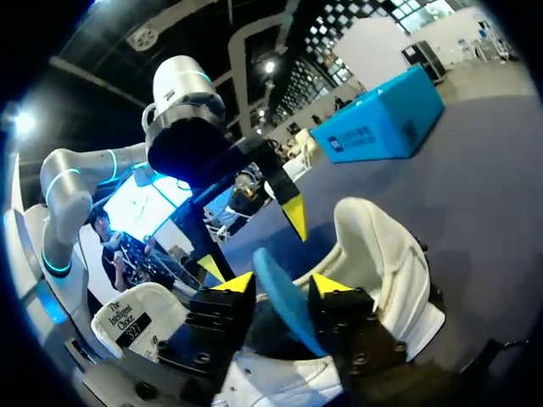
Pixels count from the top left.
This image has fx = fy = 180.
Question: What's the depth of pixel (309, 136) in this frame (meters)? Answer in JSON.
Answer: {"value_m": 2.70}

Question: What's the distance from my viewpoint to pixel (398, 204) (meters)? Answer in JSON.
Answer: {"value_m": 0.23}

Question: From the camera's point of view, which is nearer: pixel (294, 61) or pixel (151, 236)? Answer in JSON.
Answer: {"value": "pixel (151, 236)"}

Question: Need to know the nearer one: pixel (256, 194) or pixel (288, 64). Answer in JSON.
Answer: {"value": "pixel (256, 194)"}

Question: Depth of pixel (250, 141) from the viewer (meters)? Answer in JSON.
Answer: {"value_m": 0.16}

